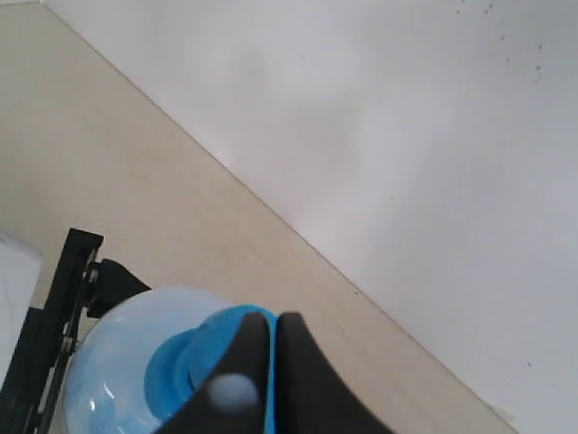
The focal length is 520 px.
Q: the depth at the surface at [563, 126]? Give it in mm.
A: Approximately 330mm.
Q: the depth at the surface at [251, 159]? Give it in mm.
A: Approximately 563mm.
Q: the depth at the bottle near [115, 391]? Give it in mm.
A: Approximately 201mm.
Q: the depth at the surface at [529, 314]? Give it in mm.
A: Approximately 400mm.
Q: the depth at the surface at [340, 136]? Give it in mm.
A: Approximately 463mm.
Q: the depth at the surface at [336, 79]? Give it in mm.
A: Approximately 442mm.
